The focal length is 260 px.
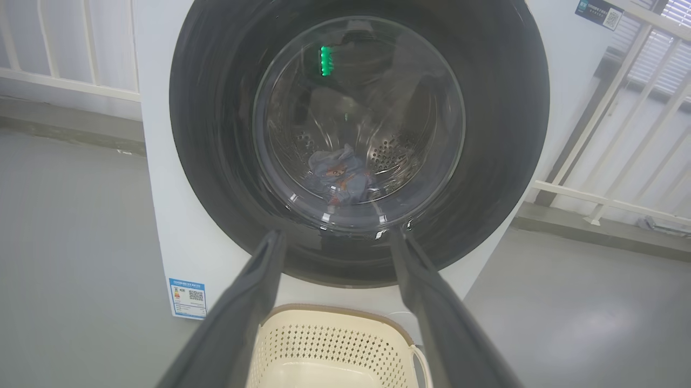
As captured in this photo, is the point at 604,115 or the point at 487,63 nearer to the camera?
the point at 487,63

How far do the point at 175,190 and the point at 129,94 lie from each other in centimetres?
104.3

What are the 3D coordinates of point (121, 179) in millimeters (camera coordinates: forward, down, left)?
(966, -114, 858)

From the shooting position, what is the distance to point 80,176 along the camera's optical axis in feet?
3.044

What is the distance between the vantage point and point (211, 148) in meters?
0.351

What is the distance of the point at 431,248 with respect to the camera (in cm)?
41.6

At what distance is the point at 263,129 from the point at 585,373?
1.003m

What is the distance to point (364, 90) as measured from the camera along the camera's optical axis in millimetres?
372

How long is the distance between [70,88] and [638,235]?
301.8 cm

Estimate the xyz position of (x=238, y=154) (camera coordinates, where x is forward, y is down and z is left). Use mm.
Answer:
(374, -79, 155)

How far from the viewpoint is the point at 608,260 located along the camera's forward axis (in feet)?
4.362

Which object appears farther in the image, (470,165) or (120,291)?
(120,291)

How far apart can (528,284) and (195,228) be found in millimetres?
1127

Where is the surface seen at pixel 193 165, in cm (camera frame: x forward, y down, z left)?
(35.5, -6.1, 21.0)

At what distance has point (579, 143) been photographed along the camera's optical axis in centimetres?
134.2

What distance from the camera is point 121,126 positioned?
1161mm

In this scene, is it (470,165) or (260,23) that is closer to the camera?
(260,23)

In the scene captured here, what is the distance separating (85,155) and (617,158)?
2.628m

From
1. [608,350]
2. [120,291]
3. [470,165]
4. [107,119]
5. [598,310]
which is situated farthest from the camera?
[107,119]

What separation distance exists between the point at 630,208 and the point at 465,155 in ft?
6.183

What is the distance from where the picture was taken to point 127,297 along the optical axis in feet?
1.918

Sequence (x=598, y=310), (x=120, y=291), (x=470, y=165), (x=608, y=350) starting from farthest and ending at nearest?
(x=598, y=310), (x=608, y=350), (x=120, y=291), (x=470, y=165)

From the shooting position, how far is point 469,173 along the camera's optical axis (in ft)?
1.230
